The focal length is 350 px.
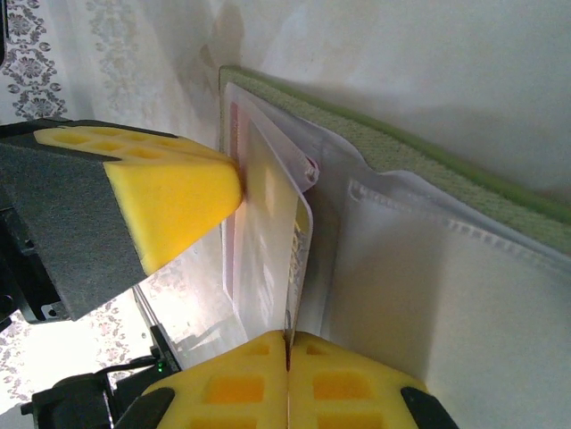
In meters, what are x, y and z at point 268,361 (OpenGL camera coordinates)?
(-0.004, -0.030, -0.074)

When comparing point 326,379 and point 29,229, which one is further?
point 29,229

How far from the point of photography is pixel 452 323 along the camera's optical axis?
0.226 ft

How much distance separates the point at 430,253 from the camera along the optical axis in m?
0.070

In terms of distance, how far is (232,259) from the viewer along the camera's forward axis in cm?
15.4

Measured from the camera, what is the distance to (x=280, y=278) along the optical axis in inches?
4.51

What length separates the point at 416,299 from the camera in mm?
75

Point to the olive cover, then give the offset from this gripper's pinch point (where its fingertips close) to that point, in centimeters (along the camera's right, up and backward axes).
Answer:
(401,153), offset (2.2, 4.8, 2.6)

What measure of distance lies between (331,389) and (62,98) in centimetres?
66.9

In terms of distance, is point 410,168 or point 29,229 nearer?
point 410,168

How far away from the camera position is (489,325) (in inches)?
2.46

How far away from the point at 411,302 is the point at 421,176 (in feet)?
0.095

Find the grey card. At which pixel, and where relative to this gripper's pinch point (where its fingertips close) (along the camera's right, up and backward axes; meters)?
(299, 258), offset (0.003, 0.024, -0.005)

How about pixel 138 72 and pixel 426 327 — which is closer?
pixel 426 327

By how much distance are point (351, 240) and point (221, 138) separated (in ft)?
0.252

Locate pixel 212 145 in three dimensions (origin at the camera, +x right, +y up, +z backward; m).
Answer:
(-0.032, 0.032, -0.154)

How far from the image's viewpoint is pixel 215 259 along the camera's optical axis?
192mm

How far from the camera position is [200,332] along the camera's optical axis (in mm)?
270

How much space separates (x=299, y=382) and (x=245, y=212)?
74mm
